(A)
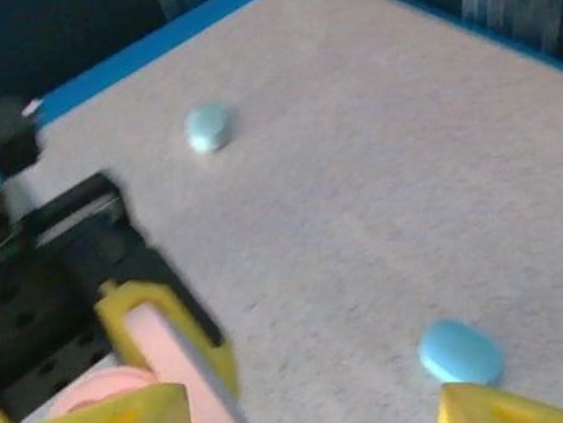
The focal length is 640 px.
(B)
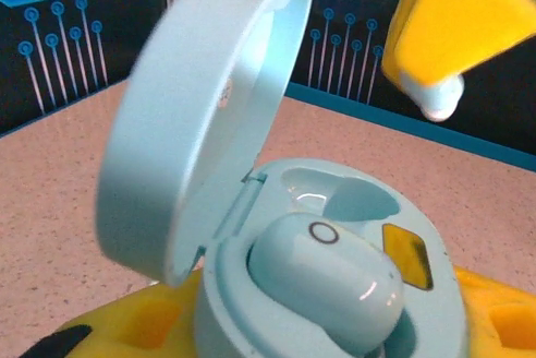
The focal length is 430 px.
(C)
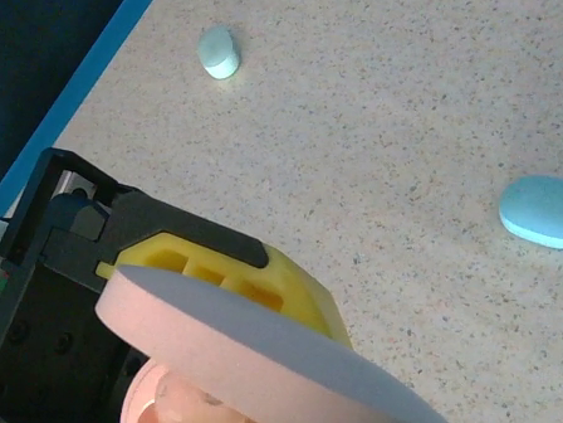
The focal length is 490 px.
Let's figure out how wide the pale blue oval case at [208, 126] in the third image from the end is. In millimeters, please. 48 mm
